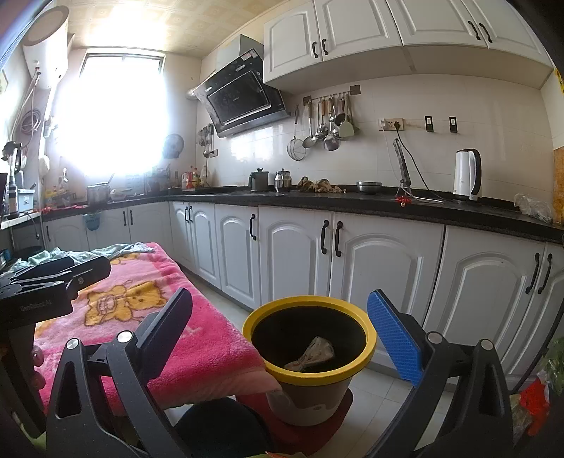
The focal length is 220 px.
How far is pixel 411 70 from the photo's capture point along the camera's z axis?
30.48 inches

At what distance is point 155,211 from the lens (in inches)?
67.72

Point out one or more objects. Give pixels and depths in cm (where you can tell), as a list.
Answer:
- slanted black range hood (243, 98): 147.4 cm
- black countertop (370, 202): 63.0 cm
- yellow-rimmed bin (310, 352): 48.9 cm
- window (112, 116)
- red mat (318, 429)

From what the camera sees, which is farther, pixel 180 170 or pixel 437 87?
pixel 180 170

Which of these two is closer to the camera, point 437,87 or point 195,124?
point 437,87

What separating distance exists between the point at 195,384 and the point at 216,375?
0.111ft

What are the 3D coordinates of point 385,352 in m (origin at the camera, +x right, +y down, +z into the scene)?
(0.409, 0.471, 0.674)

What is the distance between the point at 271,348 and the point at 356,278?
40.4 centimetres

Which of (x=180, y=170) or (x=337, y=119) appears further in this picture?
(x=180, y=170)

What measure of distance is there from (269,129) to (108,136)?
174.7 cm

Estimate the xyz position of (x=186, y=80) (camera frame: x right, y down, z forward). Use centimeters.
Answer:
(-121.7, -197.7, 211.7)

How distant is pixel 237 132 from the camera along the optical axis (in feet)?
5.935

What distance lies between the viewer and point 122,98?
1585 millimetres

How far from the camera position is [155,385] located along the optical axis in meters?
0.187

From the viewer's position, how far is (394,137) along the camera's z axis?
1002mm

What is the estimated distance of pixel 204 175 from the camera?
2.185 meters

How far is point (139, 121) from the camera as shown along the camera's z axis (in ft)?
5.970

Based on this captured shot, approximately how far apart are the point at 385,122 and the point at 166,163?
7.316ft
